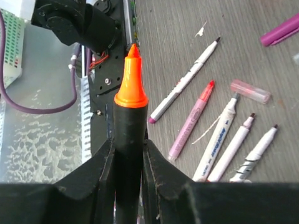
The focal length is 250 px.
Question: What distance separates the point at (2, 164) from the camera?
[A] 0.587 m
[B] 2.179 m
[C] 1.131 m
[D] 4.198 m
Answer: A

Question: farther from camera: the stubby black marker at (129, 125) or the point at (174, 223)?
[A] the stubby black marker at (129, 125)
[B] the point at (174, 223)
Answer: A

Question: the depth at the point at (284, 137)?
[A] 0.237 m
[B] 0.115 m
[C] 0.165 m
Answer: A

Question: I need the actual distance from the stubby black marker at (129, 125) to the point at (13, 138), not the on-screen one.
[A] 0.283 m
[B] 0.575 m
Answer: B

Question: Determine whether the point at (95, 183) is located at a distance greater than 0.037 m from the camera.
[A] Yes
[B] No
Answer: A

Question: What depth does the camera see the point at (8, 145) at?
[A] 2.215 m
[B] 1.143 m
[C] 0.589 m
Answer: C

Question: Give me the range from the camera to the point at (249, 18).
[A] 0.155 m
[B] 0.284 m
Answer: B

Question: Between the point at (284, 137) and the point at (2, 164), how far is it?
[A] 0.618 m
[B] 0.281 m
[C] 0.417 m
[D] 0.915 m
Answer: A

